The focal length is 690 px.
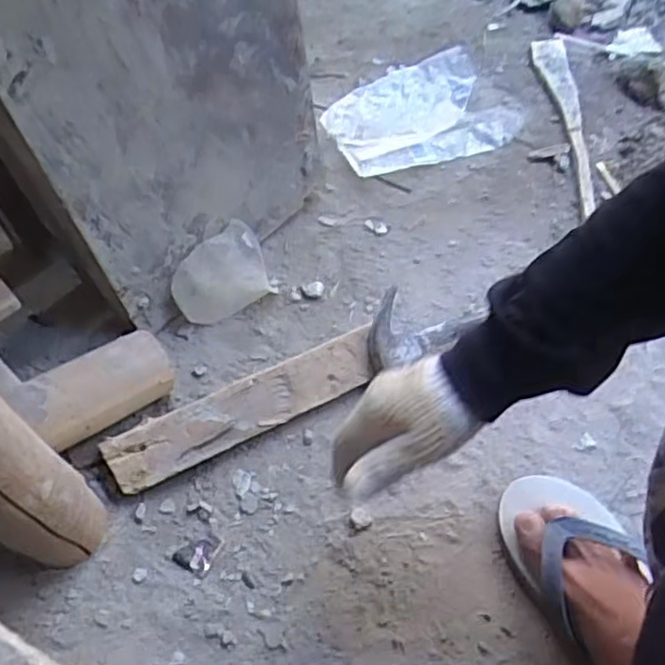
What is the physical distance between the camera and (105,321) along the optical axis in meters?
0.775

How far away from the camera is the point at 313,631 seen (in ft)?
1.912

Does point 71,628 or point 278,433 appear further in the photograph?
point 278,433

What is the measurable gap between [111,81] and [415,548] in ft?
1.585

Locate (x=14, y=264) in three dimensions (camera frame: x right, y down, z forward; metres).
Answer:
(-0.386, -0.083, 0.833)

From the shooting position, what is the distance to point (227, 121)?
687 mm

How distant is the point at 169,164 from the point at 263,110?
121 millimetres

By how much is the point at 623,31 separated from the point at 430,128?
0.358m

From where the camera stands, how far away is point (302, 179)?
0.820 meters

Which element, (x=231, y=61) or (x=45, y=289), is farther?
(x=45, y=289)

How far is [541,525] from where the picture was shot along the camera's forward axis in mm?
594

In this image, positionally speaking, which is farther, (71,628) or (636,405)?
(636,405)

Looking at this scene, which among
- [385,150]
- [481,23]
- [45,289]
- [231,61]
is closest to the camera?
[231,61]

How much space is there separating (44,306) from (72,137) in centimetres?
27.0

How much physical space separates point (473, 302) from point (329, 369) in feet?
0.624

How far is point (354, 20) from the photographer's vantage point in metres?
1.062

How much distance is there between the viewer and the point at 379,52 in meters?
1.002

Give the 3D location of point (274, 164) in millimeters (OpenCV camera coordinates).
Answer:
(-65, -189, 775)

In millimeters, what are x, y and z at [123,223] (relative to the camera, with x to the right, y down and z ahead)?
(-197, -103, 648)

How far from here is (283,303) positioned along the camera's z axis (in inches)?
30.57

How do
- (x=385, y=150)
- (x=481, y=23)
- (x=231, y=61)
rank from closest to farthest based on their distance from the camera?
1. (x=231, y=61)
2. (x=385, y=150)
3. (x=481, y=23)

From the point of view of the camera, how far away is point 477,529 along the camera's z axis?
2.078 ft

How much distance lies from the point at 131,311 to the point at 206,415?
14.7cm
